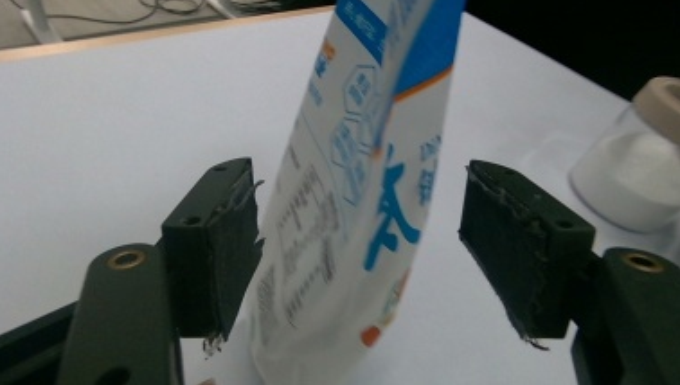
Checking: how far is pixel x=182, y=297 from pixel x=549, y=295 (centimeters)? Roughly is fine. Answer: 7 centimetres
Checking: how far is pixel x=562, y=112 from pixel x=69, y=290 (centimeters)? Roughly is fine. Answer: 46 centimetres
Checking: how far is pixel x=285, y=45 from pixel x=89, y=184 (centimeters)? Roughly is fine. Answer: 24 centimetres
Which object lies further away from the lens, pixel x=69, y=290 or pixel x=599, y=272? Answer: pixel x=69, y=290
Please report the distance between the lens and pixel x=89, y=184. Measure in centimeters. Roughly is fine. Answer: 22 centimetres
Depth to pixel x=182, y=297, please. Measure in centimeters. Roughly is fine. Answer: 8 centimetres
